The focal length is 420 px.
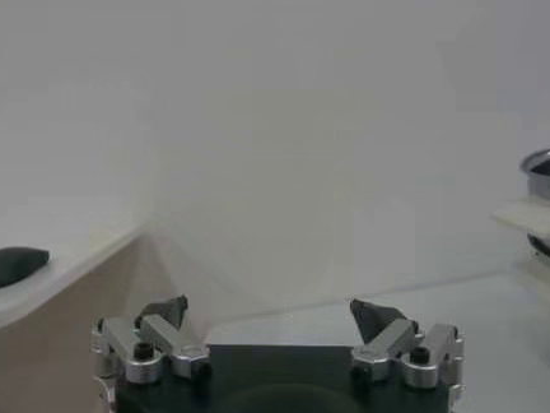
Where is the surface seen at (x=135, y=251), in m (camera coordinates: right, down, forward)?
(-0.246, 0.079, 0.727)

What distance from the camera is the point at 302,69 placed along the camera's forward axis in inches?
25.10

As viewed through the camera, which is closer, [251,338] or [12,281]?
[12,281]

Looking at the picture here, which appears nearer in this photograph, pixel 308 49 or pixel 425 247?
pixel 308 49

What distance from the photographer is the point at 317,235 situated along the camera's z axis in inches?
27.44

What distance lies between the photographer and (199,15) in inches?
24.72

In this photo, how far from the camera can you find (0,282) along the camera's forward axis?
1.681ft

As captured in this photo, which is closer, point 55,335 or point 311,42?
point 311,42

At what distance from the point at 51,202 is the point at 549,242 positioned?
71.9 cm

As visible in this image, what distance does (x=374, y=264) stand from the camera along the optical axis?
70.2 cm

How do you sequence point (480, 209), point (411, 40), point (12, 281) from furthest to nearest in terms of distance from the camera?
point (480, 209), point (411, 40), point (12, 281)

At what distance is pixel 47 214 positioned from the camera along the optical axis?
0.72 meters

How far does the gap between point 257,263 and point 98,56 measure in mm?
424

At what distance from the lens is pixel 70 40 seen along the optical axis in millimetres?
646

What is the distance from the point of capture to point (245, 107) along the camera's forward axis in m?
0.66

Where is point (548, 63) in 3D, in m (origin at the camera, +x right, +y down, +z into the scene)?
(0.390, -0.205, 0.613)

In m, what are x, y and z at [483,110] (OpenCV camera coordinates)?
(0.309, -0.143, 0.634)

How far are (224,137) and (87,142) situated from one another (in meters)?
0.23

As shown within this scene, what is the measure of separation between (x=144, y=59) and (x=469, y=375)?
61.9cm

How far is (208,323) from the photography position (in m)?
0.75

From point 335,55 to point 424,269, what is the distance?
36.9 cm

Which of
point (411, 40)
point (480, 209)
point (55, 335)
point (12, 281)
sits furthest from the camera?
point (55, 335)

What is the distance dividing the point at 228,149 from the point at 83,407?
1.987 feet
